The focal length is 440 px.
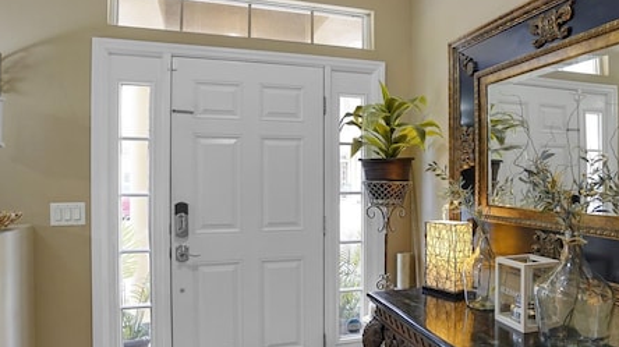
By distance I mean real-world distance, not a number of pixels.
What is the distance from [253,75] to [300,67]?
306mm

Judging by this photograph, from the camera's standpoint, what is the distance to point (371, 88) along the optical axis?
295 cm

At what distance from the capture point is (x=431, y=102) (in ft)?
8.81

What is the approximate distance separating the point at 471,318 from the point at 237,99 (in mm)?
1859

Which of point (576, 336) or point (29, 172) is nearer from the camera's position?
point (576, 336)

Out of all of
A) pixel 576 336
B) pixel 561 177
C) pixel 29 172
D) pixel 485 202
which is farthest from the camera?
pixel 29 172

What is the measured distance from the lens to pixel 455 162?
2345 mm

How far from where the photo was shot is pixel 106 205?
2.59 m

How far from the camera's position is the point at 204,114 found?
272 centimetres

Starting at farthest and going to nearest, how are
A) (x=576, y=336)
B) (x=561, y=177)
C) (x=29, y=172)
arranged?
(x=29, y=172)
(x=561, y=177)
(x=576, y=336)

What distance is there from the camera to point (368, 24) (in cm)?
300

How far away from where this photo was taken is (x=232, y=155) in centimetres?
275

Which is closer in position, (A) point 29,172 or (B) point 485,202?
(B) point 485,202

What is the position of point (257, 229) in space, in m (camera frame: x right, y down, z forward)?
(-0.32, 0.35, 2.78)

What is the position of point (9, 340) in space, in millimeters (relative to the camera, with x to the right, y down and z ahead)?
(-1417, 798, 2240)

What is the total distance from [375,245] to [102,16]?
2153 mm

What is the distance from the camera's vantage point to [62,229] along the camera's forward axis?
2558 mm

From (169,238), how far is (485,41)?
2.07m

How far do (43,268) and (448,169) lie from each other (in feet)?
7.58

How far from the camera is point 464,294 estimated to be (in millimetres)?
1837

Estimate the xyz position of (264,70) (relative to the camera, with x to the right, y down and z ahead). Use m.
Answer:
(-0.27, -0.65, 2.79)

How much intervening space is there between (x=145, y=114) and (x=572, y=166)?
2263 mm

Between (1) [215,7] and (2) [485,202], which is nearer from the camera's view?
(2) [485,202]
